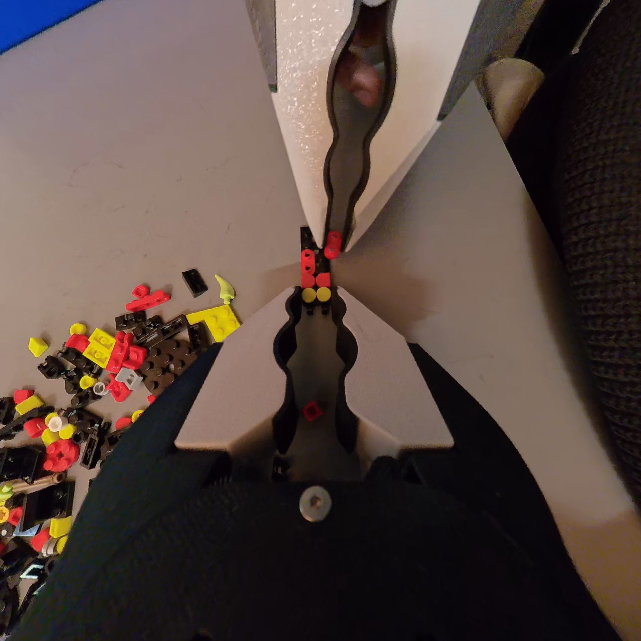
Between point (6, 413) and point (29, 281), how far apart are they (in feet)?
0.257

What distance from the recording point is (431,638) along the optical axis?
0.121 ft

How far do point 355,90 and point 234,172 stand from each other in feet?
0.281

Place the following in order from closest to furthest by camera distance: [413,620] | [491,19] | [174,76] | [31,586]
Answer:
1. [413,620]
2. [491,19]
3. [31,586]
4. [174,76]

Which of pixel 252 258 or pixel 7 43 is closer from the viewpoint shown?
pixel 252 258

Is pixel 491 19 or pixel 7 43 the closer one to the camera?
pixel 491 19

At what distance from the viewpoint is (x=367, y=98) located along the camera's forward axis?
15.3cm

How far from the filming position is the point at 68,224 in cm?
17.4

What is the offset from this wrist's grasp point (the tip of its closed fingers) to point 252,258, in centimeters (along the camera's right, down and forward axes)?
(-4.1, -2.3, 1.0)

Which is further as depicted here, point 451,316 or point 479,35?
point 451,316

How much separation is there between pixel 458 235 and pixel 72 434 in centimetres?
24.3

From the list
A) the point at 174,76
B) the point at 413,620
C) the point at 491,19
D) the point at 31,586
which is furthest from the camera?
the point at 174,76

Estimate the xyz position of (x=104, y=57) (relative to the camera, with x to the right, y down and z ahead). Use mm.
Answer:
(-160, -195, 200)

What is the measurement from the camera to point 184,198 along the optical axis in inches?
6.81

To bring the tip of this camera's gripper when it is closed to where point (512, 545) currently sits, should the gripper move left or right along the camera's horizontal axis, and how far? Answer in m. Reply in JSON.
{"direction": "right", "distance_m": 0.032}

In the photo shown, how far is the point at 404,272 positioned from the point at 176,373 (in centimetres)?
14.0

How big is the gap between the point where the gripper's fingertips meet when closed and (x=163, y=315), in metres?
0.093

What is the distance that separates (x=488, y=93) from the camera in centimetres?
21.2

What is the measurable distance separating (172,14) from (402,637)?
13.58 inches

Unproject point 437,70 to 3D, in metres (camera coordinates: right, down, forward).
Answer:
(0.040, -0.084, 0.091)

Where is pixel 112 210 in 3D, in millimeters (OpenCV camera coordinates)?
(-135, -71, 174)

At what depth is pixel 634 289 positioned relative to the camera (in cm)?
10.4

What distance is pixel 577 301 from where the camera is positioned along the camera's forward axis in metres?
0.121

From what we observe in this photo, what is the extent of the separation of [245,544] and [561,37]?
47.5 cm

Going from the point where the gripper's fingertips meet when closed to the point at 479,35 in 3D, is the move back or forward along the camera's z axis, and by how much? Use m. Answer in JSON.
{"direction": "back", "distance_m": 0.068}

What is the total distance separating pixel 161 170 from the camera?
0.585 ft

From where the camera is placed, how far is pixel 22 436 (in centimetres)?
14.9
